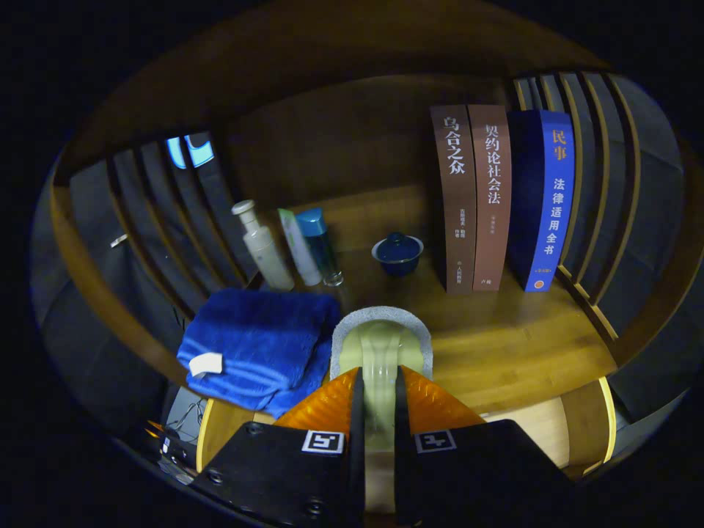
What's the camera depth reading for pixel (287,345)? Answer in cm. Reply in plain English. The distance from the camera to pixel (287,345) is 22.1cm.
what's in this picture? A gripper with orange fingers is holding a pale green object in front of a wooden shelf with books, bottles, a small blue lidded bowl and a folded blue towel.
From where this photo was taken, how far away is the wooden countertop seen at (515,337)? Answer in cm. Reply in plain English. The depth of the wooden countertop seen at (515,337) is 21.3cm.
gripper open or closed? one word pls Closed
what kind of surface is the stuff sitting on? The things are on a wooden shelf with slatted sides.
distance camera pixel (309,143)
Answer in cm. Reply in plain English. From where the picture was taken, pixel (309,143) is about 35.5cm away.
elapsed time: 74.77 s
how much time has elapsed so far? 74.77 s have elapsed.
